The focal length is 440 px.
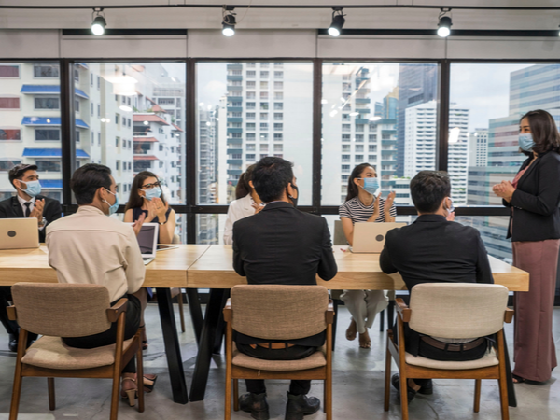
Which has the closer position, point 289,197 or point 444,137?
point 289,197

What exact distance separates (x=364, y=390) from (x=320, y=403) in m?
0.36

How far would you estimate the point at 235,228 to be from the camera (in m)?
2.15

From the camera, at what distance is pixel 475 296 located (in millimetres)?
1933

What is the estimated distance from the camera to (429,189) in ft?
7.16

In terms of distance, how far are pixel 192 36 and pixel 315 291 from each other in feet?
11.7

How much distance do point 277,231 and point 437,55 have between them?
342cm

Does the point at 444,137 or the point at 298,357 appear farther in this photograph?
the point at 444,137

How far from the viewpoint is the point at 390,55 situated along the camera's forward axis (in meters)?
4.56

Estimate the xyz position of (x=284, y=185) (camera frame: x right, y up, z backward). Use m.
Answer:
(0.02, 0.12, -2.16)

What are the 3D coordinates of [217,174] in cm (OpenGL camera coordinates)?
(-67, 39, -477)

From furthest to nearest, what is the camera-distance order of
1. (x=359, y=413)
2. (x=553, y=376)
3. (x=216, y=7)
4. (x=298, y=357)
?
(x=216, y=7) → (x=553, y=376) → (x=359, y=413) → (x=298, y=357)

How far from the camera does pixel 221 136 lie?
15.6 feet

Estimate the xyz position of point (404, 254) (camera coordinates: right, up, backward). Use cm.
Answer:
(61, -22, -217)

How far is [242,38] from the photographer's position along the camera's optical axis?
4.55 metres

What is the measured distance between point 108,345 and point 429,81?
13.2 ft

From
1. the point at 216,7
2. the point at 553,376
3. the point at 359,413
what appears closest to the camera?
the point at 359,413

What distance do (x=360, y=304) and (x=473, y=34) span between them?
10.2ft

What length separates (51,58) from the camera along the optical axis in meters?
4.62

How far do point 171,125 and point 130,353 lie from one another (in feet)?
9.79

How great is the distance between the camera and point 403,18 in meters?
4.44

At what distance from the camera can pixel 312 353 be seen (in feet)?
6.87

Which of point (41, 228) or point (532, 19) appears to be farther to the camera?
point (532, 19)
